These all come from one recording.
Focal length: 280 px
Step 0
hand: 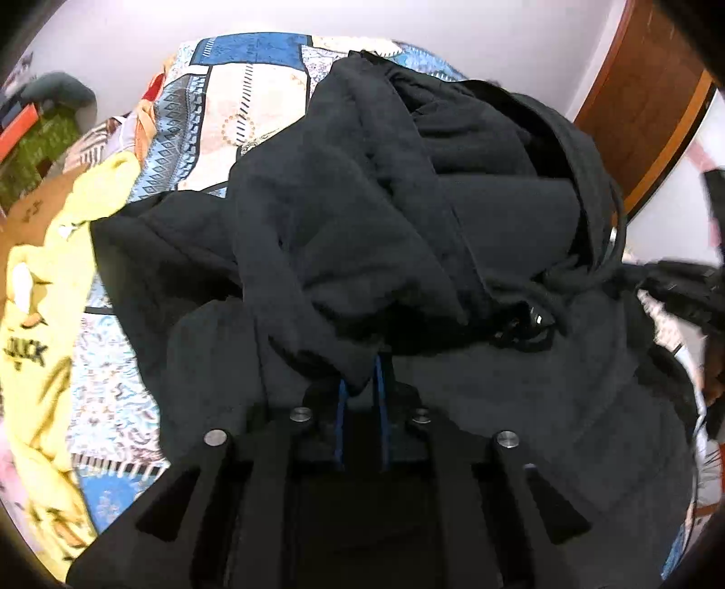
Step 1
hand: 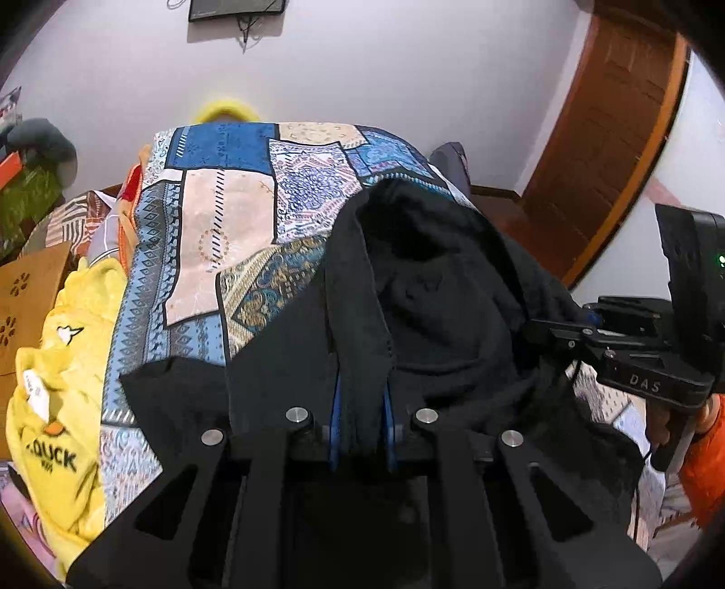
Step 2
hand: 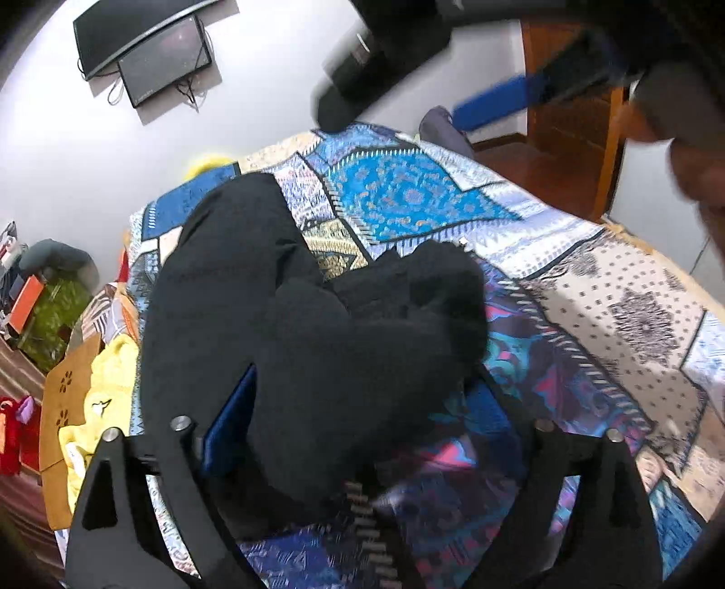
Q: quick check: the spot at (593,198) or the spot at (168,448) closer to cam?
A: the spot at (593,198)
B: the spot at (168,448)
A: B: the spot at (168,448)
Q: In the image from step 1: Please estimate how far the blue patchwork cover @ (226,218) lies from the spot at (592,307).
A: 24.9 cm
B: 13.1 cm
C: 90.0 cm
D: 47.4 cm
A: D: 47.4 cm
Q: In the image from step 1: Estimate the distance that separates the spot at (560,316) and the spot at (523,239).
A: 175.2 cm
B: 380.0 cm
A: A: 175.2 cm
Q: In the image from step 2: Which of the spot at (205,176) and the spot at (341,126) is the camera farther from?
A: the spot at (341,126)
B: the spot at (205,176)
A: B: the spot at (205,176)
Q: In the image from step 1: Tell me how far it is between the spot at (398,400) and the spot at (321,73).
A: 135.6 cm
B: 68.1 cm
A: A: 135.6 cm
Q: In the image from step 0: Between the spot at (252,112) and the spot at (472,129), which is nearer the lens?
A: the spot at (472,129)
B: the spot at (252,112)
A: A: the spot at (472,129)
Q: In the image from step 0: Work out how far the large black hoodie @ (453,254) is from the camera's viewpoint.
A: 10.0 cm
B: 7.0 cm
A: A: 10.0 cm
